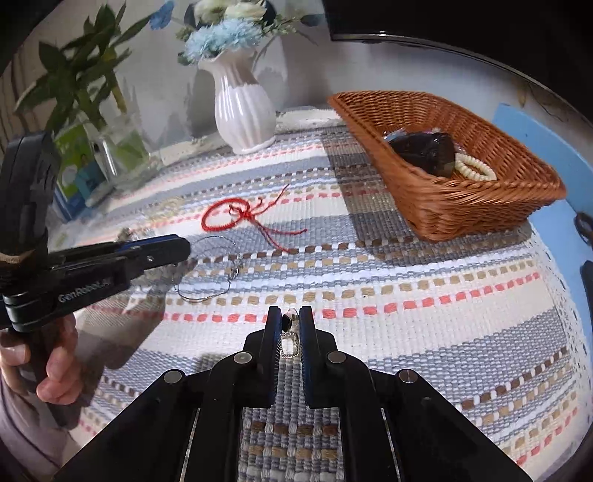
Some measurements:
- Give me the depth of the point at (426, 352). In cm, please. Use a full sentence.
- Measured from the camera, the point at (426, 352) is 10.4cm away.
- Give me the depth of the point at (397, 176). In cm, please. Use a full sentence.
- Measured from the camera, the point at (397, 176) is 11.0cm away.
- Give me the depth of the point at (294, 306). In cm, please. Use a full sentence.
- Measured from the camera, the point at (294, 306) is 14.4cm away.
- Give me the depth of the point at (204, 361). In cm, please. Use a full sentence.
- Measured from the camera, the point at (204, 361) is 12.8cm away.
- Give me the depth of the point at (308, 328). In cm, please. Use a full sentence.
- Measured from the camera, the point at (308, 328) is 9.9cm away.
